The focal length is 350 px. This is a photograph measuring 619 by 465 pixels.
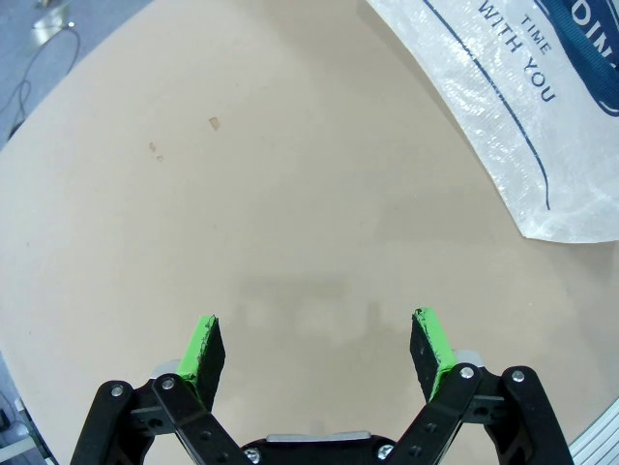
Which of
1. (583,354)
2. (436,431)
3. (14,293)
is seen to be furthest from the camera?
(14,293)

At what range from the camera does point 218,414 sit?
250mm

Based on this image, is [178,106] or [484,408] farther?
[178,106]

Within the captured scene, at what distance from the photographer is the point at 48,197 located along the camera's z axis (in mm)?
288

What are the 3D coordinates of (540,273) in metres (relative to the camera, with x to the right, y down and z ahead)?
(0.176, 0.028, 0.226)

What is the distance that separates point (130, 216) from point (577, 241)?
1.184 feet

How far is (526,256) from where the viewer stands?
22.9 centimetres

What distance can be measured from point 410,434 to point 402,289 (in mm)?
171

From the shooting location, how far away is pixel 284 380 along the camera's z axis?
24.5 cm

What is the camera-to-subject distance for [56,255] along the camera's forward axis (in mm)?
281

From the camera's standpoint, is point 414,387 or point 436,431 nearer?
point 436,431

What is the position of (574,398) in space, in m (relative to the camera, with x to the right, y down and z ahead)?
(0.225, 0.136, 0.212)

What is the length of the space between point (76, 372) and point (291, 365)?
216 mm

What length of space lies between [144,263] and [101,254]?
50 millimetres

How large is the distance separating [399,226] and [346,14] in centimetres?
18.9

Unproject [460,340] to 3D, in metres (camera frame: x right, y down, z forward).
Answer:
(0.110, 0.075, 0.231)

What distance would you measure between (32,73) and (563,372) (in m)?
2.413

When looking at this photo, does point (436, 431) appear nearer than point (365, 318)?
Yes

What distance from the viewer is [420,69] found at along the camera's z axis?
0.250 metres

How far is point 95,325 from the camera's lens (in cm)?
27.0

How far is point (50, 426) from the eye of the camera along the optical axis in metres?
0.271

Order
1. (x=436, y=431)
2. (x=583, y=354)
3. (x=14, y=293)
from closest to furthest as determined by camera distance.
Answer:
1. (x=436, y=431)
2. (x=583, y=354)
3. (x=14, y=293)

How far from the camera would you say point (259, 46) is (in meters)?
0.269
